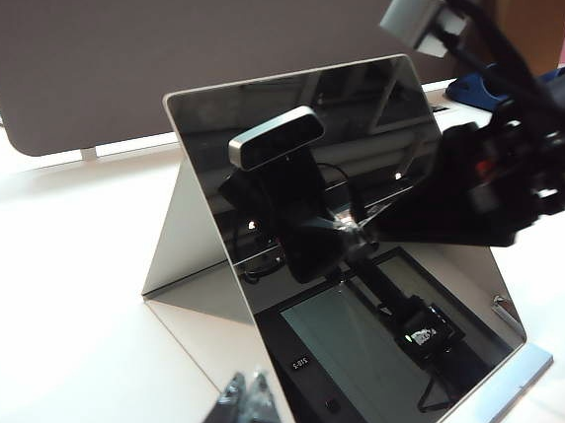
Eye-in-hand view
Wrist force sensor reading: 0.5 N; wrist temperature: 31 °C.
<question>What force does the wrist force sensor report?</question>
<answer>0.5 N.</answer>
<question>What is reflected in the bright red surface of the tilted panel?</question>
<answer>The panel is black, not red.</answer>
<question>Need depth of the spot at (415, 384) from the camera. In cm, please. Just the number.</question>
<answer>28.9</answer>
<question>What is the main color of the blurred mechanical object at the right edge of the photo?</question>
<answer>Black.</answer>
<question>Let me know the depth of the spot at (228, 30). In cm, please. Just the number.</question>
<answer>73.4</answer>
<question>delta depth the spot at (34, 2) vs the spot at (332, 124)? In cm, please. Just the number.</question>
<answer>30.6</answer>
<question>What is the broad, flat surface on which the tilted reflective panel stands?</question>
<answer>A table or desk.</answer>
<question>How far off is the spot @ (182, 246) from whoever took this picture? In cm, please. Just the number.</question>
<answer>34.5</answer>
